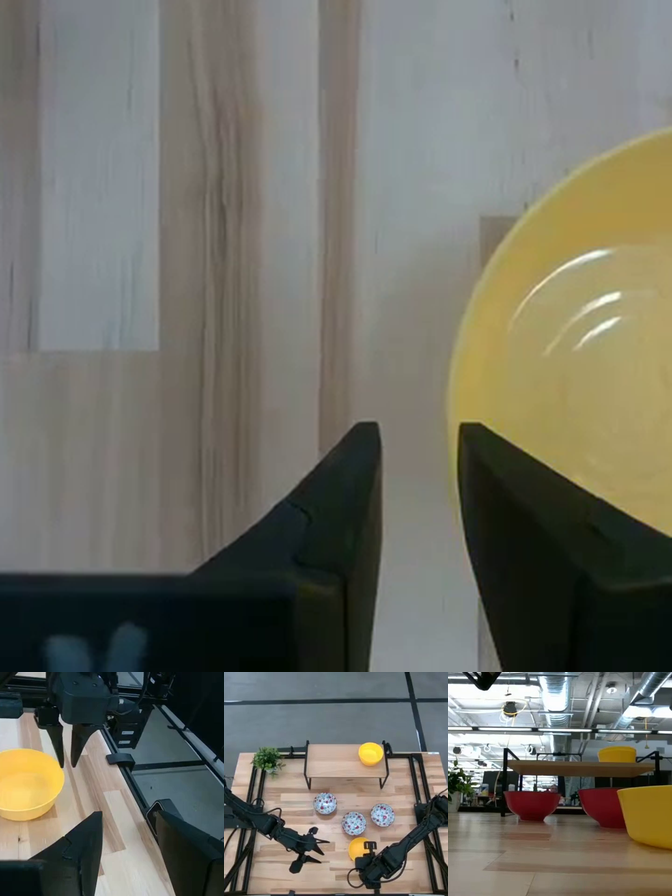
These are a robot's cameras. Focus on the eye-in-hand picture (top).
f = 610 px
Input: Please report the distance between the fingertips and the yellow mini bowl @ (658, 355). No need to be exact. Don't use digits.
Output: Three inches
